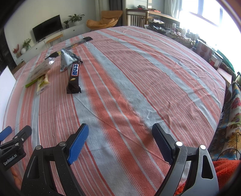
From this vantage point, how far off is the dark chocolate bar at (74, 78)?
Approx. 152 mm.
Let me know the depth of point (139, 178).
Approx. 77 mm.
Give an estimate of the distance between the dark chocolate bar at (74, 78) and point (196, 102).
Approx. 238 mm.
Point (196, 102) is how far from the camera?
Approx. 134 mm.
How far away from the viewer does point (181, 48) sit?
Approx. 294 mm.
